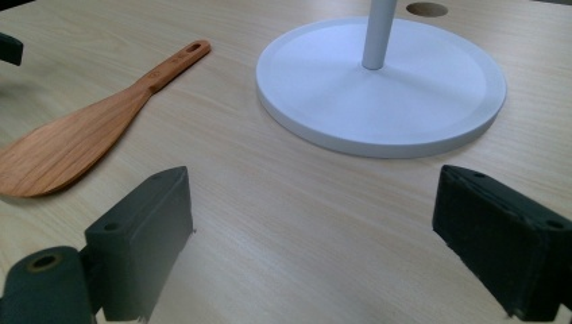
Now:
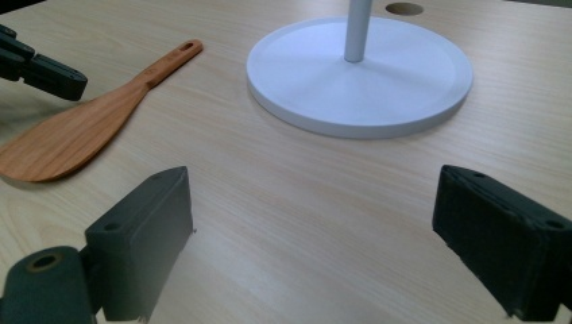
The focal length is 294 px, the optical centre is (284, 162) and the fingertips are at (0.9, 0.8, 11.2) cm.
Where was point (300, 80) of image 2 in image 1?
[313, 88]
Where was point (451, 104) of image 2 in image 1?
[482, 122]
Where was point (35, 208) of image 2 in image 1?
[24, 227]
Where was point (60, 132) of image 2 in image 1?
[55, 141]
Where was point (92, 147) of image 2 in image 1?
[88, 159]
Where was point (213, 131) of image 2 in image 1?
[218, 143]
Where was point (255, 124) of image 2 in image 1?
[263, 137]
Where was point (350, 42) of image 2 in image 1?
[369, 47]
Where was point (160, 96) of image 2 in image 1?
[163, 102]
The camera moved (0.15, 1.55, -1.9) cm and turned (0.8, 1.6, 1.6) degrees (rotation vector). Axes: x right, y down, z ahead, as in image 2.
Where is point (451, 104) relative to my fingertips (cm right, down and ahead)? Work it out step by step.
Same point in image 1: (482, 122)
Lens distortion: small
With the camera's turn undone = (482, 122) rotated by (-0.8, -1.6, -1.6) degrees = (469, 122)
Parallax in x = 469 - 451 = 18 px
Pixels from centre = 469 - 284 = 185 px
Depth = (focal length · move right - pixels from centre · move ahead) / parallax = (294 · 0.15 - 185 · (-1.9)) / 18 = (44.1 - (-351.5)) / 18 = 395.6 / 18 = 22.0 cm
Right of the camera = (x - centre x) · depth / focal length = (451 - 284) · 22.0 / 294 = 12.5 cm
Down from the camera = (y - centre y) · depth / focal length = (104 - 162) · 22.0 / 294 = -4.3 cm
Offset = (right, down, depth) - fingertips = (12.5, -4.3, 22.0) - (0.9, 0.8, 11.2) = (11.6, -5.1, 10.8) cm
Between the fingers? no
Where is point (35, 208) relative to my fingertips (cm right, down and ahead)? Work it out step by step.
Same point in image 1: (24, 227)
Lens distortion: small
With the camera's turn undone = (24, 227) rotated by (-0.8, -1.6, -1.6) degrees = (10, 241)
Parallax in y = 241 - 208 = 33 px
Pixels from centre = 241 - 162 = 79 px
Depth = (focal length · move down - pixels from centre · move ahead) / parallax = (294 · 1.55 - 79 · (-1.9)) / 33 = (455.7 - (-150.1)) / 33 = 605.8 / 33 = 18.4 cm
Right of the camera ≈ -15.8 cm
Down from the camera ≈ 2.9 cm
Offset = (right, down, depth) - fingertips = (-15.8, 2.9, 18.4) - (0.9, 0.8, 11.2) = (-16.7, 2.1, 7.2) cm
Between the fingers? no
